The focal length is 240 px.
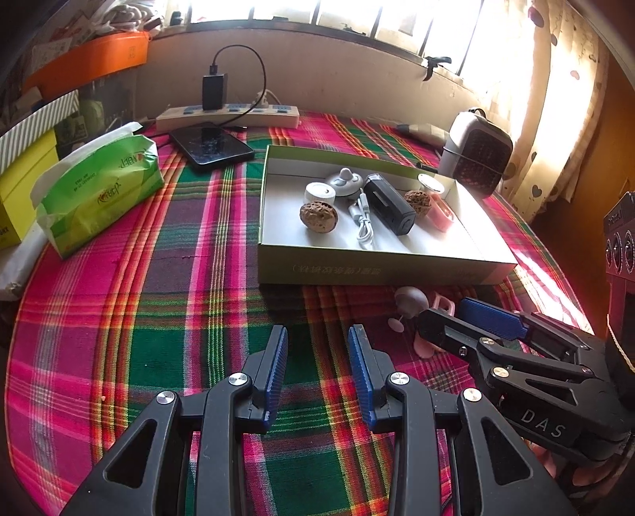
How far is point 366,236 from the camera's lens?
193 mm

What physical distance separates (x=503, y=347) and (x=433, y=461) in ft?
0.248

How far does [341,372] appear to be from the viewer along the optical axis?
0.131 m

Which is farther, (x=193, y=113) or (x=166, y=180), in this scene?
(x=193, y=113)

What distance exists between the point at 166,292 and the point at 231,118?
32.7 cm

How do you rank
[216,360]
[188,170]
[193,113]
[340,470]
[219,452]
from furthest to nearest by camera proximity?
[193,113] > [188,170] > [216,360] > [340,470] > [219,452]

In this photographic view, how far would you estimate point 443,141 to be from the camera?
1.445 ft

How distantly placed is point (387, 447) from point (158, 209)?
25.3 cm

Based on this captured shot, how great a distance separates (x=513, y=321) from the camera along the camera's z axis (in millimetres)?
122

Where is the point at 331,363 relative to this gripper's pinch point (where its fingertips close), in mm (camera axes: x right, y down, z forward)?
(8, 19, 3)

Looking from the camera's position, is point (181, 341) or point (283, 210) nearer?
point (181, 341)

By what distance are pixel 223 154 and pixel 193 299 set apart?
189mm

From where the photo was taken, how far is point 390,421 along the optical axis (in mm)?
63

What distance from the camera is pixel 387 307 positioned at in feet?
0.547

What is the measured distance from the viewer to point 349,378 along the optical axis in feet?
0.425

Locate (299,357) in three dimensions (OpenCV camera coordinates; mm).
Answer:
(-10, 50, 133)

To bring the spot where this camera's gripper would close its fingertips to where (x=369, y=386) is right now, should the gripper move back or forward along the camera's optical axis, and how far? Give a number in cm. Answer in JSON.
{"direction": "back", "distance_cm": 5.5}

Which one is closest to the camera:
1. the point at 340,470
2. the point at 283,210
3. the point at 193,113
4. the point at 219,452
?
the point at 219,452

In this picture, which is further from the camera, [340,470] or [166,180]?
[166,180]

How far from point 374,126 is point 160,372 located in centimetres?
58.9

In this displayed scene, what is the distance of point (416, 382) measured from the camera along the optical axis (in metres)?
0.074

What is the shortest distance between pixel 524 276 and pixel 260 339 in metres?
0.321

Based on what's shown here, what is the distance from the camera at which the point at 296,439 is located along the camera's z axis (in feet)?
0.336

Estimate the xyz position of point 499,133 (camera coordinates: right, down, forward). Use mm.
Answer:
(273, -205, 248)

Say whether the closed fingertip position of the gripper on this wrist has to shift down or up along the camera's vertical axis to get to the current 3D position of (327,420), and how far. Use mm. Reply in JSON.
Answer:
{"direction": "down", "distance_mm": 45}

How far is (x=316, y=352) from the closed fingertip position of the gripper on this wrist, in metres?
0.014

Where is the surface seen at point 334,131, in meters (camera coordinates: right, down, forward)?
(0.032, -0.255, 0.398)
